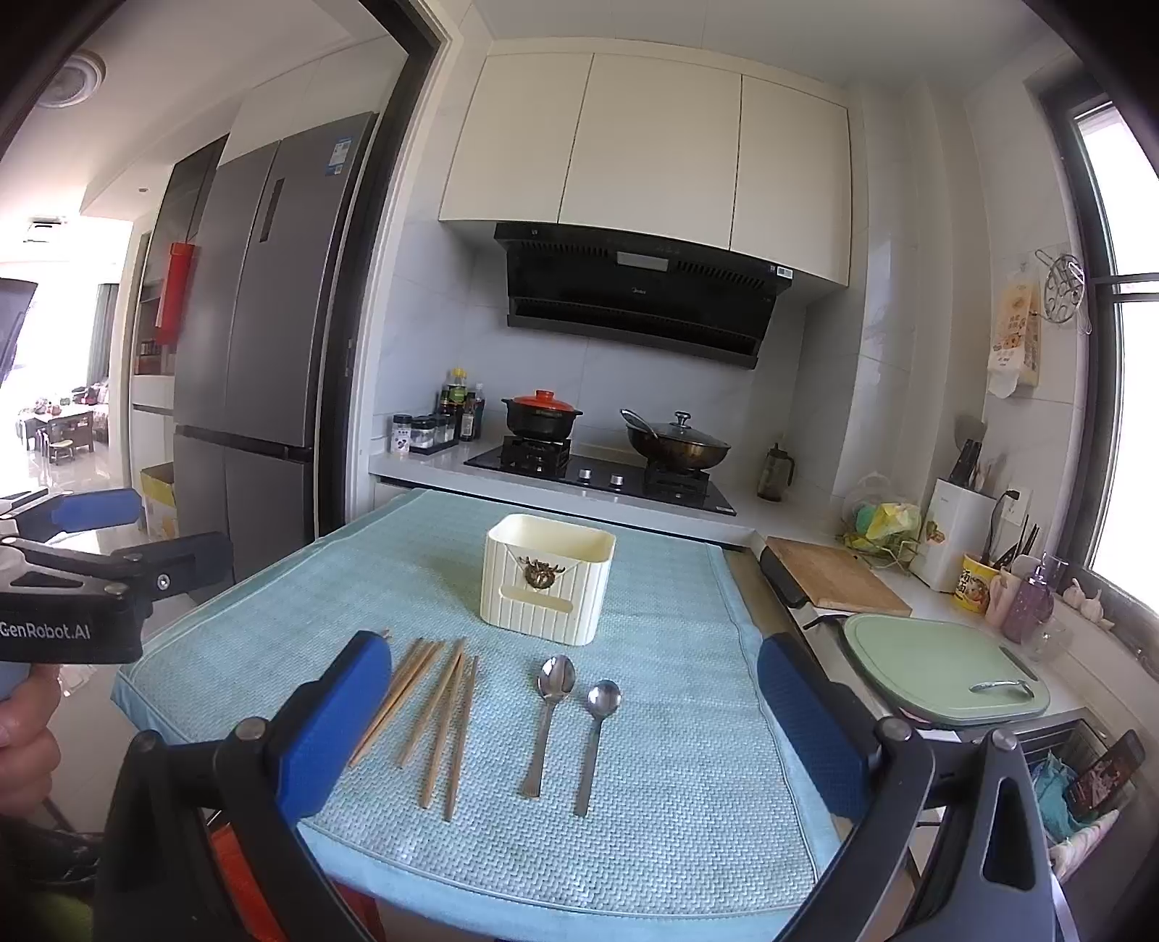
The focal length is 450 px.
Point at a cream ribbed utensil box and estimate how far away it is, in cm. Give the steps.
Pixel: (545, 570)
Edge pixels: (484, 565), (604, 591)
Apparent size = sqrt((604 - 484)^2 + (591 - 565)^2) = 123 px
Real size ≈ 15.8 cm
Distance from the camera = focal length * real size / apparent size = 450 * 15.8 / 123 = 57.8 cm
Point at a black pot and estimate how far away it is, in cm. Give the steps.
Pixel: (541, 417)
Edge pixels: (507, 415), (576, 415)
Apparent size = 576 - 507 = 69 px
Real size ≈ 20.9 cm
Distance from the camera = focal length * real size / apparent size = 450 * 20.9 / 69 = 136.3 cm
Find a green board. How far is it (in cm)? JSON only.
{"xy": [927, 665], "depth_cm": 43.9}
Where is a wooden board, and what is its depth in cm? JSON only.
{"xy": [834, 580], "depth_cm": 70.3}
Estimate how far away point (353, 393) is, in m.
1.024
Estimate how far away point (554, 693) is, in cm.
45.6
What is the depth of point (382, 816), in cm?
26.4
